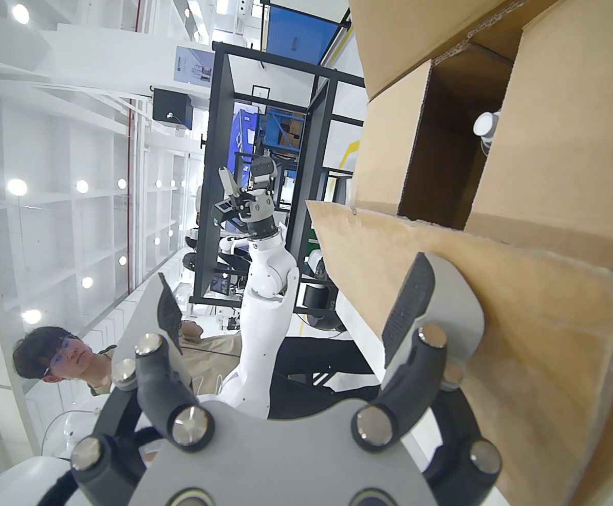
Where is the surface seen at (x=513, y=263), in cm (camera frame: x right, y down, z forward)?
(5.9, 0.3, 7.0)

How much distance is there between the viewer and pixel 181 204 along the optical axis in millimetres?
5446

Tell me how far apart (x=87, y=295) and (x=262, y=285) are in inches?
182.69

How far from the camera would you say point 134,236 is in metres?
4.455

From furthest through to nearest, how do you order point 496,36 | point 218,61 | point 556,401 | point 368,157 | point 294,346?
point 294,346, point 218,61, point 368,157, point 496,36, point 556,401

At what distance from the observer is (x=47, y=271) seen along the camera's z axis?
9.698ft

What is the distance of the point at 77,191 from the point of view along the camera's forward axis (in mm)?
3274

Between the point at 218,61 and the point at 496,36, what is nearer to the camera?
the point at 496,36

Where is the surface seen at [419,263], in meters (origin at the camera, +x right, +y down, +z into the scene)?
(0.042, 0.005, 0.093)

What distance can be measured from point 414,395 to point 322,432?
2.8cm

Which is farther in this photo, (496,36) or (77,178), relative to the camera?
(77,178)

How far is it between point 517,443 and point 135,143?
540.8 centimetres

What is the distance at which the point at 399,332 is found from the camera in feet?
0.274

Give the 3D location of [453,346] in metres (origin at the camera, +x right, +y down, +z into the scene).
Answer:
(0.046, 0.030, 0.078)

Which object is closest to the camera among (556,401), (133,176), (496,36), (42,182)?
(556,401)

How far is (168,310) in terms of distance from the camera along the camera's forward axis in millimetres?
96

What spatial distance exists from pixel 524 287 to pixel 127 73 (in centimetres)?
412.6

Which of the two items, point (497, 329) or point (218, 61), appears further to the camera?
point (218, 61)

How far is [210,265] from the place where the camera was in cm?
93.9

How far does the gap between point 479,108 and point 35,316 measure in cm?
448.7

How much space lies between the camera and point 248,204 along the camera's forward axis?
465 millimetres

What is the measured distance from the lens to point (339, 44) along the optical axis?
3.184 meters

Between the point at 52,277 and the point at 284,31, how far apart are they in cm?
451.6
